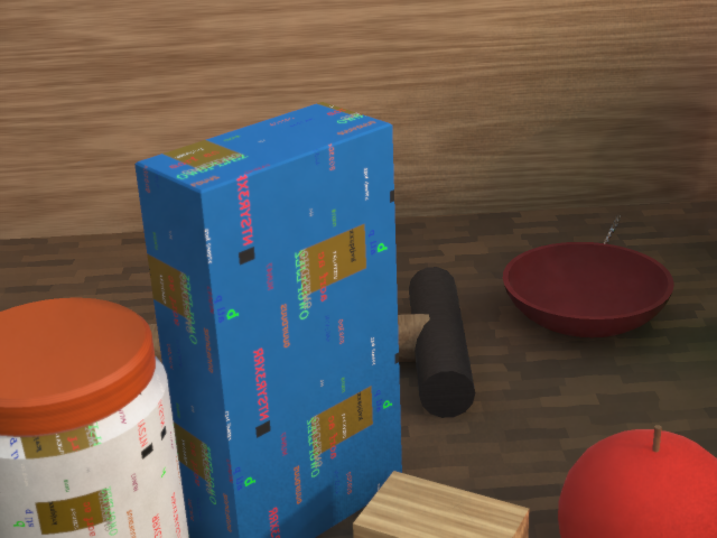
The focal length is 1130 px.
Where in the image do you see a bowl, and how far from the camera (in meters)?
(587, 288), 0.649 meters

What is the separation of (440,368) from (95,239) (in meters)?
0.307

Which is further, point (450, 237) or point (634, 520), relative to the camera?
point (450, 237)

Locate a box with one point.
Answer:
[278,319]

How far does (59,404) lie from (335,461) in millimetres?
138

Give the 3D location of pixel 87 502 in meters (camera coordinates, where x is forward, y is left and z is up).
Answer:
(0.380, 0.091, -0.079)

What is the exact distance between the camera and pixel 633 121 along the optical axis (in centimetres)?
75.1

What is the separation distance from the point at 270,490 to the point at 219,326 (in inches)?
3.22

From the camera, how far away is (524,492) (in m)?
0.493

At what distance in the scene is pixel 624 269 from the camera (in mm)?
647

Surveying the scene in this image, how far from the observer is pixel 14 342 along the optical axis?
39.6cm

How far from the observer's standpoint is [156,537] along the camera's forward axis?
15.97 inches

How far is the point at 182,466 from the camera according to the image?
456 millimetres

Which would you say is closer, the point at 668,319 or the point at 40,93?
the point at 668,319

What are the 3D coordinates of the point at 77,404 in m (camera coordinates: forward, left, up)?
(0.367, 0.091, -0.044)

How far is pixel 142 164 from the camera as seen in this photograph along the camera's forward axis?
398mm

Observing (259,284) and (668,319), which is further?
(668,319)

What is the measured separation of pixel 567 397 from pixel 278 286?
206 millimetres

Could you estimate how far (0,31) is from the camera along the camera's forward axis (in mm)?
705
